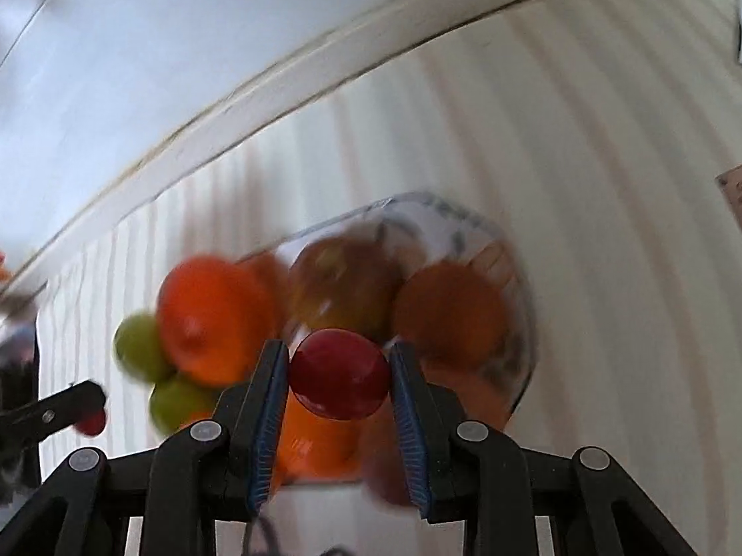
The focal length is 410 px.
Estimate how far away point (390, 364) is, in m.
0.11
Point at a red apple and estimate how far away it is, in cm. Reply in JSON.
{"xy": [338, 373], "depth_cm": 10.8}
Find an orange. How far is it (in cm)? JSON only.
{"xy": [215, 317], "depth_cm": 22.5}
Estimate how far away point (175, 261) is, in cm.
37.2
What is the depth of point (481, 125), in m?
0.26
